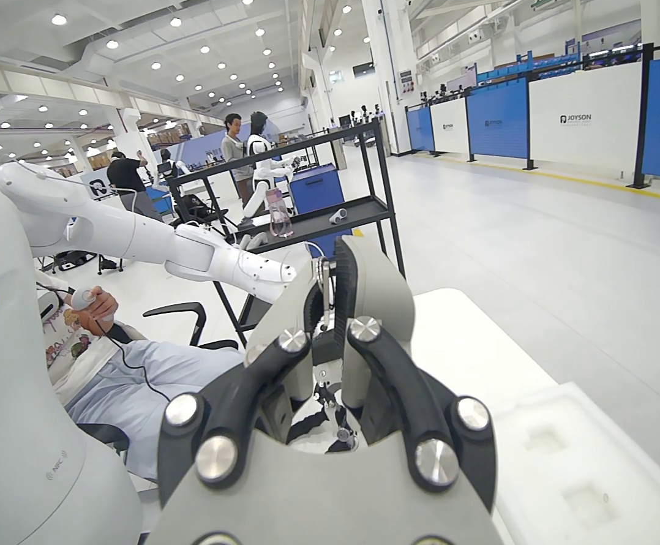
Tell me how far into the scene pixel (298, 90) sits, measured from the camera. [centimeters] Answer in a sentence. Relative to the camera, pixel (298, 90) sits at a depth of 612.0 cm.
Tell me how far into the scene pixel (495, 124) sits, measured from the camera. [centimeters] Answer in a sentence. Relative to the camera, pixel (495, 124) sits at a depth of 389.5 cm.
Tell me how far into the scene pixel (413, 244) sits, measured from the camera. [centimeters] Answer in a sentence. Relative to the camera, pixel (413, 244) sits at a depth of 250.7 cm.
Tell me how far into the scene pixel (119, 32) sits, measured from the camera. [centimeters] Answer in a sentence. Relative to the camera, pixel (119, 32) sits at a depth of 425.8 cm.
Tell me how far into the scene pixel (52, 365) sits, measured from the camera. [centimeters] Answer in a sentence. Relative to the camera, pixel (52, 365) sits at a depth of 71.9 cm.
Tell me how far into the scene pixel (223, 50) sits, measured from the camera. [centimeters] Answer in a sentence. Relative to the camera, pixel (223, 50) sits at a depth of 565.6 cm.
